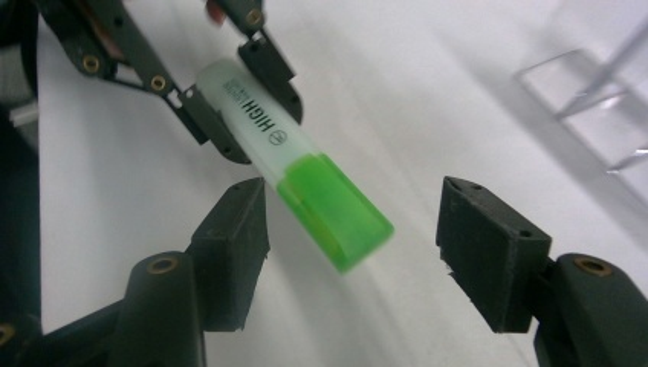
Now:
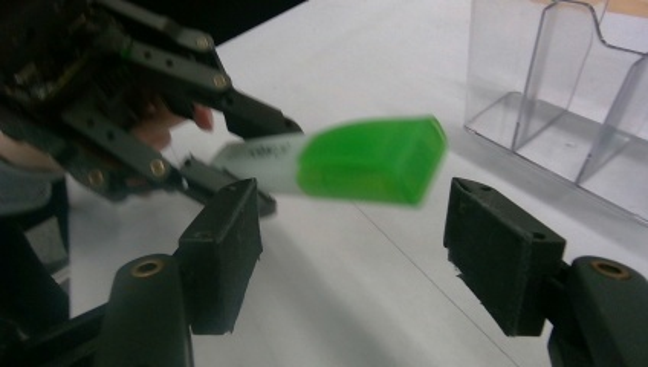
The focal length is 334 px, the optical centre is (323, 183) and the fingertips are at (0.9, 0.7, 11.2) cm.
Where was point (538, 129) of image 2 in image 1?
[597, 99]
